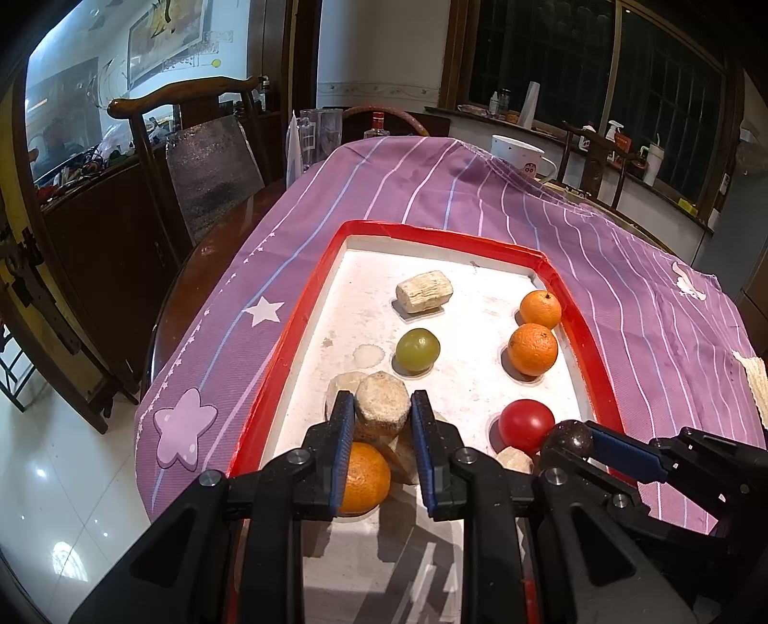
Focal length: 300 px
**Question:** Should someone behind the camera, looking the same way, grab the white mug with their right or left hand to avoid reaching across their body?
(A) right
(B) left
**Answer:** A

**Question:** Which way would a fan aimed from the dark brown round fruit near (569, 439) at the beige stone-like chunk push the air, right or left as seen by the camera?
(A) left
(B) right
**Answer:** A

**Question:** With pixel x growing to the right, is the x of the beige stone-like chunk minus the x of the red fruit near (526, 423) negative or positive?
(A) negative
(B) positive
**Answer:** A

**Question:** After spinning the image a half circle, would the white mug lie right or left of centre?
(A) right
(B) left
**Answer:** B

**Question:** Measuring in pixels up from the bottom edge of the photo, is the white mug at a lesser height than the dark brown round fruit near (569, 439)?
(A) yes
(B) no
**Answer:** B

